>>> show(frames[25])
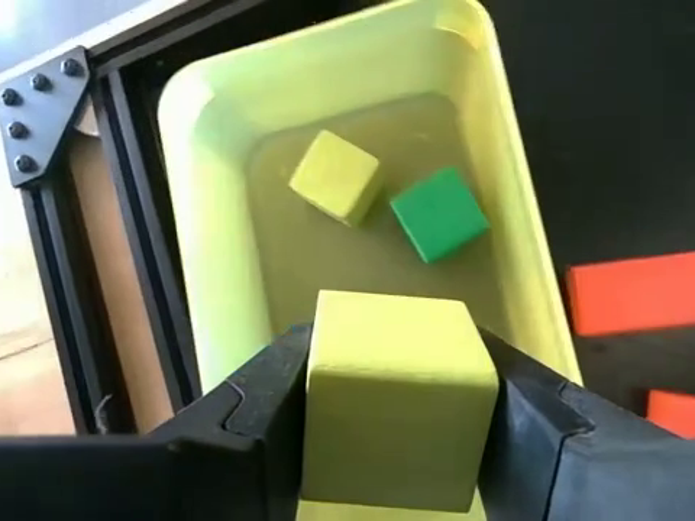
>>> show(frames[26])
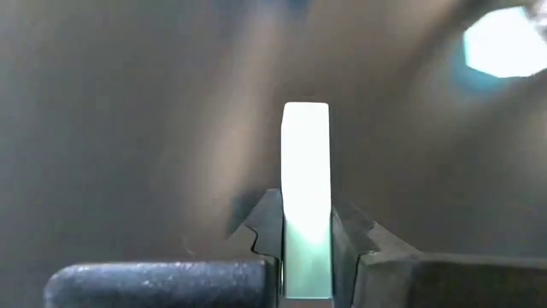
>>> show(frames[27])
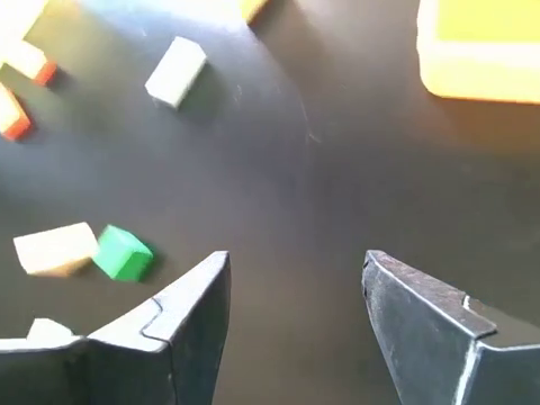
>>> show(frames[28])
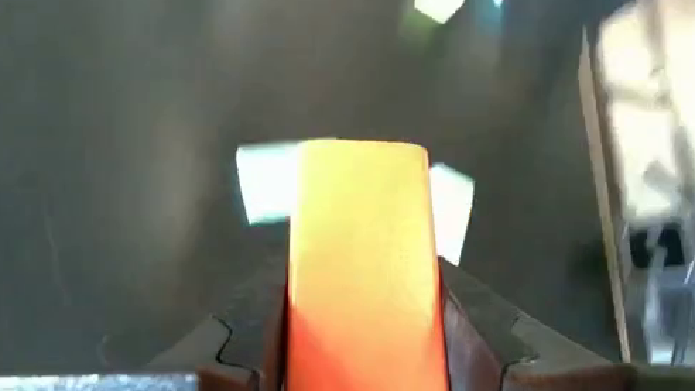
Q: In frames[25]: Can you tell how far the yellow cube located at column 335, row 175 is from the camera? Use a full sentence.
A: The yellow cube located at column 335, row 175 is at a depth of 19.7 centimetres.
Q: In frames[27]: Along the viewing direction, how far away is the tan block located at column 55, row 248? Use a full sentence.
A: The camera sees the tan block located at column 55, row 248 at a depth of 33.1 centimetres.
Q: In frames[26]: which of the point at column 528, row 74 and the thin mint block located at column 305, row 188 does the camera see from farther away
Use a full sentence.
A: Of the point at column 528, row 74 and the thin mint block located at column 305, row 188, the one farther from the camera is the point at column 528, row 74.
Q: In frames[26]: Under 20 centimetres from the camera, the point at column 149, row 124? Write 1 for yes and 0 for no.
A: 1
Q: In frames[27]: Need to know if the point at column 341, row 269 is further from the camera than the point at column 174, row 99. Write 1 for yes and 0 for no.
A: 0
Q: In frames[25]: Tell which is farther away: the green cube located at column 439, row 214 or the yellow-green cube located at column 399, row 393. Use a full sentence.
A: Between the green cube located at column 439, row 214 and the yellow-green cube located at column 399, row 393, the one lying at greater depth is the green cube.
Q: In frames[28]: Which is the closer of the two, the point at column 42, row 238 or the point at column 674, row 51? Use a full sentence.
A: Out of the point at column 42, row 238 and the point at column 674, row 51, closest to the camera is the point at column 42, row 238.
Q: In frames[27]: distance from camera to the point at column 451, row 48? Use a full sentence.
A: From the look of it, the point at column 451, row 48 is 24.0 centimetres from the camera.
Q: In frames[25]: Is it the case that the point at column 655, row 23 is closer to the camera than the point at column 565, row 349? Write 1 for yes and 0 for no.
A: 0
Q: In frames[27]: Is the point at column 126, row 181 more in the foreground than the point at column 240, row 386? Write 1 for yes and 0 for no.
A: 0
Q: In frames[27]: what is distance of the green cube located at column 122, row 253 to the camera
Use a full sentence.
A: The distance from the camera to the green cube located at column 122, row 253 comes out to 29.6 centimetres.
